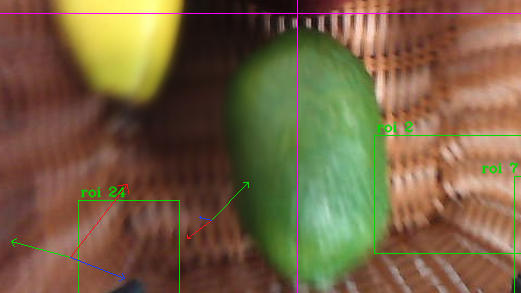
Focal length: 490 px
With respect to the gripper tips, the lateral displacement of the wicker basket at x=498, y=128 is 2.5in to the right.
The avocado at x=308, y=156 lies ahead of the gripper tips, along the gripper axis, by 1.7in.
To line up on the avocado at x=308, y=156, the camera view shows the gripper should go up.
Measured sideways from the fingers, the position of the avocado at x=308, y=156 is 0.3in to the left.
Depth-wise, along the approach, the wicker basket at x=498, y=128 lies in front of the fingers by 3.1in.
